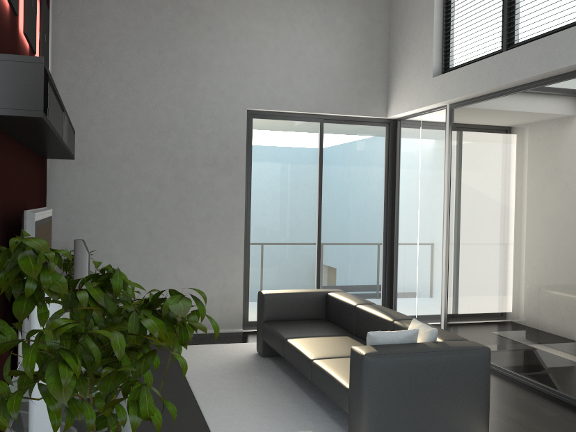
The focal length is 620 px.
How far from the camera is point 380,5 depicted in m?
7.89

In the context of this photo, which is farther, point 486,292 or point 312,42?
point 312,42

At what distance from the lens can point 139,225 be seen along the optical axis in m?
7.11

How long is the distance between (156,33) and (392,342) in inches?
187

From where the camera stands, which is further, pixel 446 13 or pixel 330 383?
pixel 446 13

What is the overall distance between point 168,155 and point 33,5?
2.67 metres

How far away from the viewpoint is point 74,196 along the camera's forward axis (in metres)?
6.89

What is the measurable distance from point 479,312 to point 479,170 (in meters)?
1.44

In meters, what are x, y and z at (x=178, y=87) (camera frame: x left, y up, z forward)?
(1.28, 1.51, 7.19)

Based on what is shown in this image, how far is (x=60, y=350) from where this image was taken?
101 cm

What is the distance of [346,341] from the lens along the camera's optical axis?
5345mm

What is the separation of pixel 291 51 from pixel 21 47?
371 centimetres

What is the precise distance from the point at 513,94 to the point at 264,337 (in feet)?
10.8

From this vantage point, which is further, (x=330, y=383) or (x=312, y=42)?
(x=312, y=42)

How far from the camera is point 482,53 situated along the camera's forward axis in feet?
20.5

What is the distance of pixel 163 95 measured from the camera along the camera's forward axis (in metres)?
7.14

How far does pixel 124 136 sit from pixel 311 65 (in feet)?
8.02

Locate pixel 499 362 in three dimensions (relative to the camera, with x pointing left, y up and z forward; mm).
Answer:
(-2018, -1391, 5910)

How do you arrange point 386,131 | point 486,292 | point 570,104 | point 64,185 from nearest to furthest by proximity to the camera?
1. point 570,104
2. point 486,292
3. point 64,185
4. point 386,131

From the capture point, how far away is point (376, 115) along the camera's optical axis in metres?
7.92

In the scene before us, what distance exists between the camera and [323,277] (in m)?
7.91

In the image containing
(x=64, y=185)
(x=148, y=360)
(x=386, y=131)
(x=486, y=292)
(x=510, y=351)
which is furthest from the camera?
(x=386, y=131)

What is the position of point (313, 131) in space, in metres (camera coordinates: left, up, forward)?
(-0.32, 1.06, 7.79)
